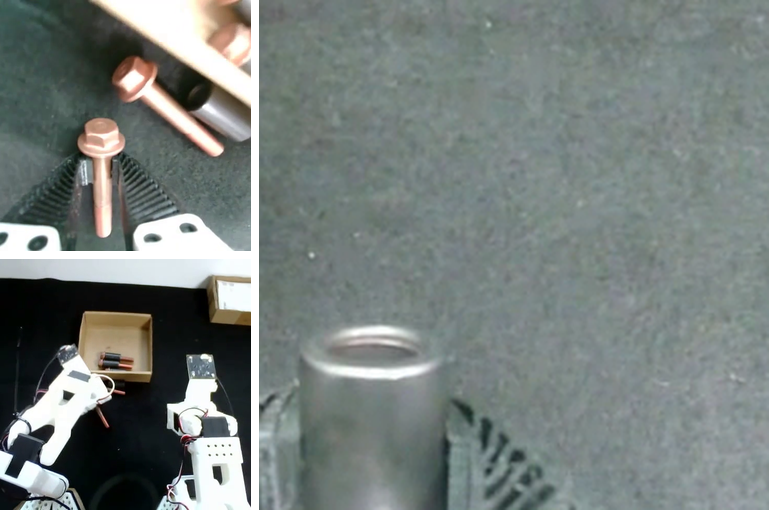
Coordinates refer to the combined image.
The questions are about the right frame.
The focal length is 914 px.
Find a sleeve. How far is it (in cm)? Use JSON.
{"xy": [371, 464], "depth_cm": 11.6}
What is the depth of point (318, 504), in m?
0.120
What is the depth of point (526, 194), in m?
0.199
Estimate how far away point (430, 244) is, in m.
0.199
